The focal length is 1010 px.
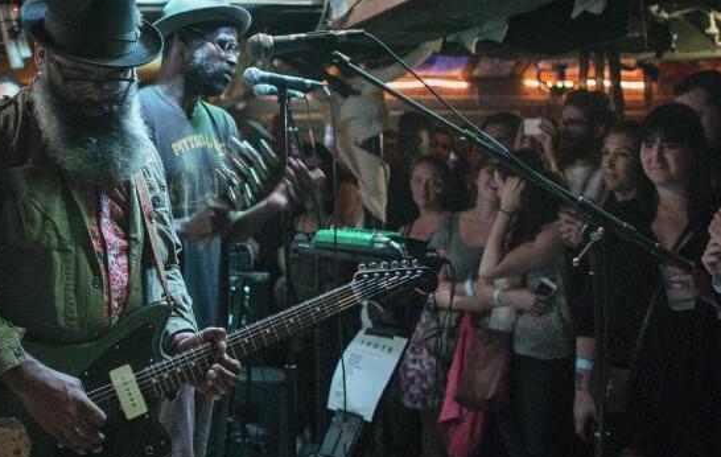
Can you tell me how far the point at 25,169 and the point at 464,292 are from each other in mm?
2514

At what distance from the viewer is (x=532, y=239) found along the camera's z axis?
14.6 feet

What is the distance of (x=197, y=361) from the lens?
9.74 ft

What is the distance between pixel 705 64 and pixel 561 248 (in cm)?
255

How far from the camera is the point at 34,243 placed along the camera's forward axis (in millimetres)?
2733

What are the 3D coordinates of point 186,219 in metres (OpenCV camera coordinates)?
(-0.63, -0.03, 3.60)

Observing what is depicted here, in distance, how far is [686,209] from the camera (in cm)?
370

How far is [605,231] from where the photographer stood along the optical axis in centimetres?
271

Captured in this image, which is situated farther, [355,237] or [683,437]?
[355,237]

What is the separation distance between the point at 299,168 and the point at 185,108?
86 cm

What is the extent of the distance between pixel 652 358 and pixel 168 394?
1.76 meters

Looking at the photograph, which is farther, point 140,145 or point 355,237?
point 355,237

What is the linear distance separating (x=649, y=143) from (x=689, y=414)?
0.97 metres

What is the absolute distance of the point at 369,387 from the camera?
4268 mm

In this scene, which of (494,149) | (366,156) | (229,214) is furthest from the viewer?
(366,156)

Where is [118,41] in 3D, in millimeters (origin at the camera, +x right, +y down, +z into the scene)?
(-703, -541, 2852)

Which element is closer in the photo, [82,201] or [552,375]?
[82,201]

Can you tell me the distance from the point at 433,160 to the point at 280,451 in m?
2.11

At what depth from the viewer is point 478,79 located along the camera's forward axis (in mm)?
7358

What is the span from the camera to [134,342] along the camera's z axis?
2.86 metres

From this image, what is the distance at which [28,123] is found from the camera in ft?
9.33

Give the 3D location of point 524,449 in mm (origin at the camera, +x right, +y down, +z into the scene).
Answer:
(690, 937, 4462)

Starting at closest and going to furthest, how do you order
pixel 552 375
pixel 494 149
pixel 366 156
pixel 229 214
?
pixel 494 149 < pixel 229 214 < pixel 552 375 < pixel 366 156
